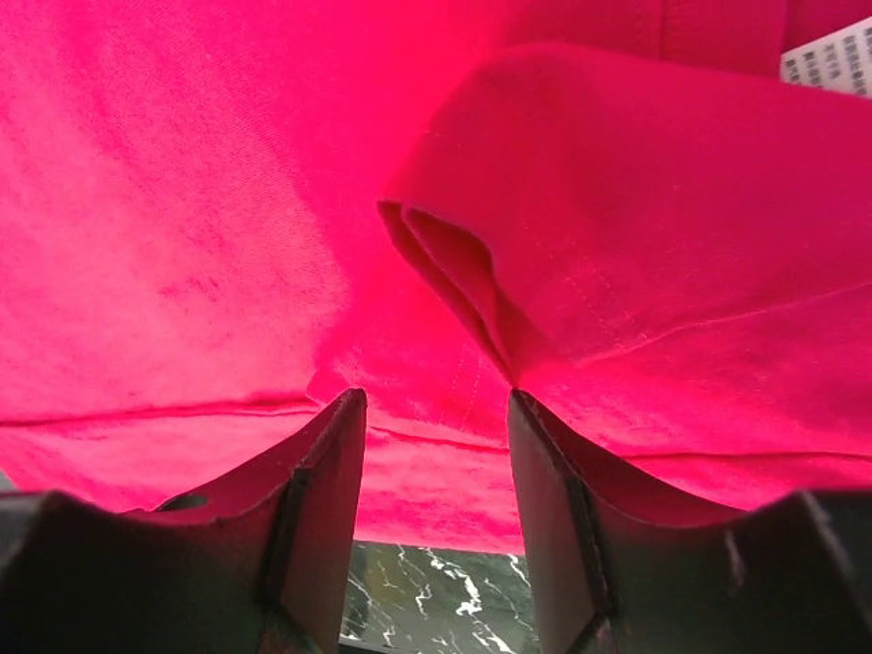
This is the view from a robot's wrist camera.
Looking at the image, how far left or right of the fingertips is the white care label at [834, 61]? (in cm) Just about 6.9 cm right.
What is the remaining forward travel for the fingers to reach the white care label at [834, 61]? (in cm) The white care label at [834, 61]: 1.2 cm.
